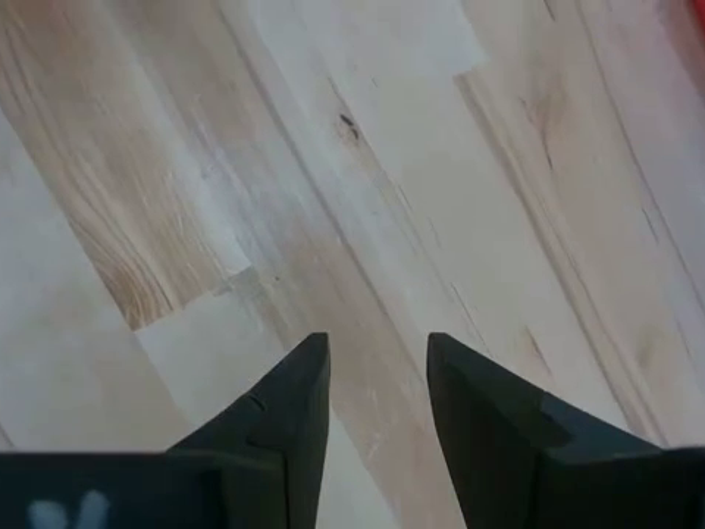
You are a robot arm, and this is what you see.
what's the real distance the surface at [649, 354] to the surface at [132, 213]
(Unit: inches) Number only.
9.0
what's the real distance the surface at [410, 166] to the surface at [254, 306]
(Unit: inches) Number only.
3.2
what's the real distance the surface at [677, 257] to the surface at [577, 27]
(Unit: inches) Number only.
4.7
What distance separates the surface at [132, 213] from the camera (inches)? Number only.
5.9
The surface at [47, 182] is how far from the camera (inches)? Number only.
5.6
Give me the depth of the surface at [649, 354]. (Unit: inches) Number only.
8.8
